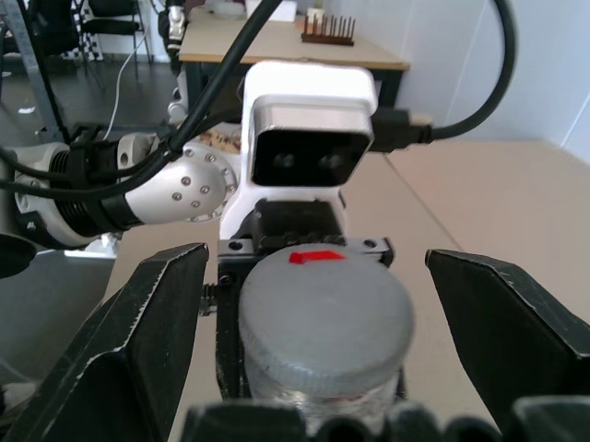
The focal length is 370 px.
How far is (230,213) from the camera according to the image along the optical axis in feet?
0.540

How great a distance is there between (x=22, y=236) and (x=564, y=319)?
25.8 cm

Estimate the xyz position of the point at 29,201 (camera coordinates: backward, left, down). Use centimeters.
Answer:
(-20.7, 15.1, -1.1)

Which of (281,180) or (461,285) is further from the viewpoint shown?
(281,180)

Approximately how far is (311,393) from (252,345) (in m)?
0.017

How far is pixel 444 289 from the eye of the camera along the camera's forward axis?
94 mm

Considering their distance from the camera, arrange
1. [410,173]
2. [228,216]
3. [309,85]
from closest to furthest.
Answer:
1. [309,85]
2. [228,216]
3. [410,173]

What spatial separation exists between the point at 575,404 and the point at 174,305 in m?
0.069

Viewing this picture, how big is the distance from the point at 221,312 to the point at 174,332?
0.051 metres

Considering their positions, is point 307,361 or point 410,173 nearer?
point 307,361

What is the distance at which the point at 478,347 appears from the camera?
7.8 cm

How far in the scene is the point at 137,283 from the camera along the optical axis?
0.228 feet

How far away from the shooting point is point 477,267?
81mm

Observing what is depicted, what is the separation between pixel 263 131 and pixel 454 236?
410mm

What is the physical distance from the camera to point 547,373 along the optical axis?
61 mm

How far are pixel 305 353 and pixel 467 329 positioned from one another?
0.123 ft

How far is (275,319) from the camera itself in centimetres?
8.8

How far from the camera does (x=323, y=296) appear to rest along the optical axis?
0.096 meters

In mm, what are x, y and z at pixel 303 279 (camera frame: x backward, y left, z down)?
(-102, -4, 17)

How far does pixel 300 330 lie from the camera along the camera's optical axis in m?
0.086

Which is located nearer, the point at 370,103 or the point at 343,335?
the point at 343,335

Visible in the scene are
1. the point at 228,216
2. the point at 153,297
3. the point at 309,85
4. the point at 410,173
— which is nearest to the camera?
the point at 153,297

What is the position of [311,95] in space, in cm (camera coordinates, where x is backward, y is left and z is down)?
(-11.7, -0.6, -4.0)
